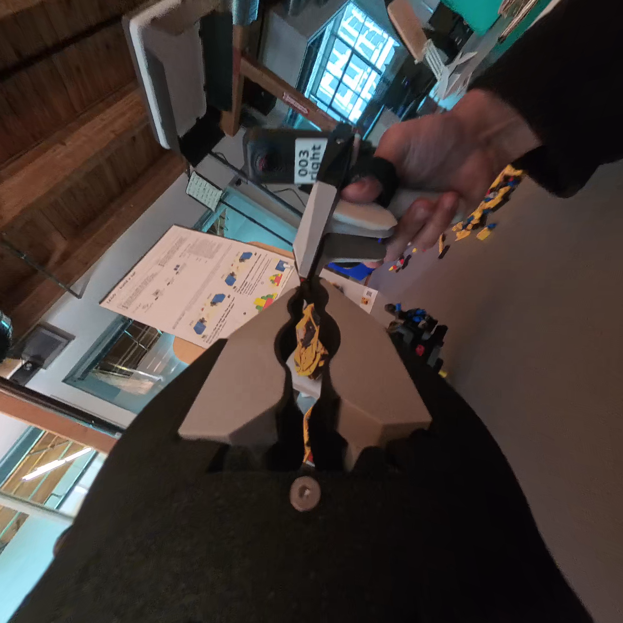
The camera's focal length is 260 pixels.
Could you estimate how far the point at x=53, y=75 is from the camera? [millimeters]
2298
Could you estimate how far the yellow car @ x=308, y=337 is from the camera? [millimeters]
523
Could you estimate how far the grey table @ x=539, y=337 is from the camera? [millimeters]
218
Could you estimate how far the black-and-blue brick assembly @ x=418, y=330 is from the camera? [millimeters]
253
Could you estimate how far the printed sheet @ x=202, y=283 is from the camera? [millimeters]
625
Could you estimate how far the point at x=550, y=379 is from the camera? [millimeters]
195
